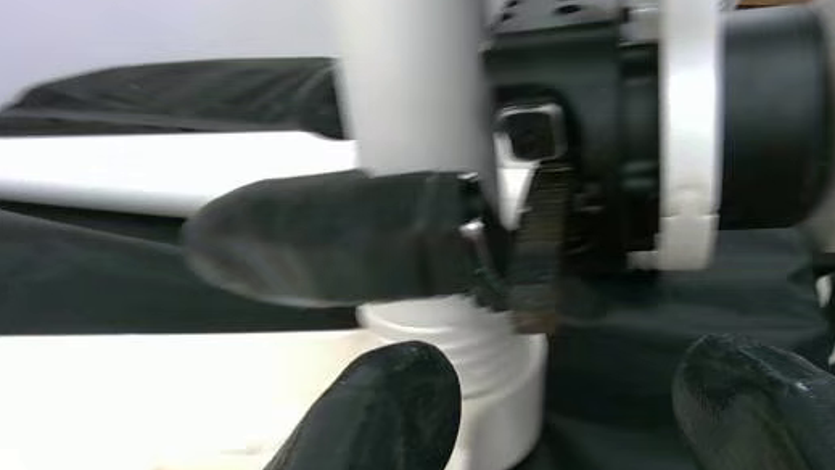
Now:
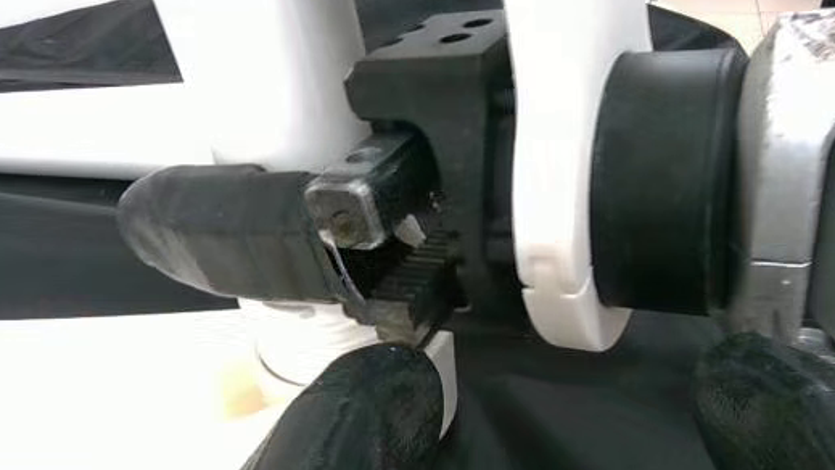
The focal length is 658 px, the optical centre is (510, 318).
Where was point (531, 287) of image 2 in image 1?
moved
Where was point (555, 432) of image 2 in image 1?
out of view
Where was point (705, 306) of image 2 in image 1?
moved
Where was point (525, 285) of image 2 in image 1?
moved
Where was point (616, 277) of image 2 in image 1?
moved
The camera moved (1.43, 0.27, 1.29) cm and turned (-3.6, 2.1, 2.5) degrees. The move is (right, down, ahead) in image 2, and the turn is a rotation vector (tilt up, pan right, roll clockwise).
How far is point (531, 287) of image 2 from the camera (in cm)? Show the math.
Match in image 1: it moved, so can't triangulate
Depth by eye ~ 10.1 cm
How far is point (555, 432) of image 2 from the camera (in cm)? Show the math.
Match in image 1: out of view, so can't triangulate
Depth by eye ~ 19.4 cm
